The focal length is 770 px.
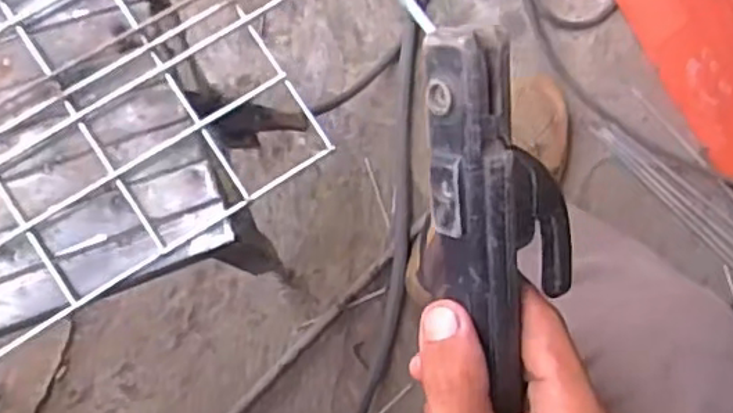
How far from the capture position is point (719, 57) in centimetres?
75.8

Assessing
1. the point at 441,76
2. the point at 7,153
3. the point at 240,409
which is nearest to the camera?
the point at 441,76

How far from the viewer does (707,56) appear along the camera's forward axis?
2.534 ft

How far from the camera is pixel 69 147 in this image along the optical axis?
463 millimetres

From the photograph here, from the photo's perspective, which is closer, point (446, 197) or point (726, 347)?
point (446, 197)

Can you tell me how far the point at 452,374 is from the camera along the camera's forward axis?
28.2 centimetres

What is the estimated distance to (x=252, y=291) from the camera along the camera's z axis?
0.847 meters

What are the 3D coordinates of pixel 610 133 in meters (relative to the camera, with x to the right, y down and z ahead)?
(0.283, -0.084, 0.862)

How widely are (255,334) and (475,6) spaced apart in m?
0.448

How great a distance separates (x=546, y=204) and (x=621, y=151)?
23.29 inches

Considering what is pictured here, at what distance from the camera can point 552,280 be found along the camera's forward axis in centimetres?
33.1

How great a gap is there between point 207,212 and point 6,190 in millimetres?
110

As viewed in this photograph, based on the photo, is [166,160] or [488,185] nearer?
[488,185]

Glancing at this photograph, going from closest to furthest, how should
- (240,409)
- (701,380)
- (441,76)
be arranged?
(441,76), (701,380), (240,409)

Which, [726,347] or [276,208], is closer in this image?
[726,347]

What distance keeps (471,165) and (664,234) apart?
68.0 centimetres

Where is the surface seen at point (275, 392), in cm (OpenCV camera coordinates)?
(-9.5, 20.1, 83.2)

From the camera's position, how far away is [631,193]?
2.859 feet

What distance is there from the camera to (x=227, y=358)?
2.753ft

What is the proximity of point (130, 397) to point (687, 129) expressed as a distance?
69.0 centimetres

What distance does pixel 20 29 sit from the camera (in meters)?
0.476

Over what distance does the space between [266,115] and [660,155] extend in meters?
0.468

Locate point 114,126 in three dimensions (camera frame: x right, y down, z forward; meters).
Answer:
(-0.143, -0.045, 0.467)
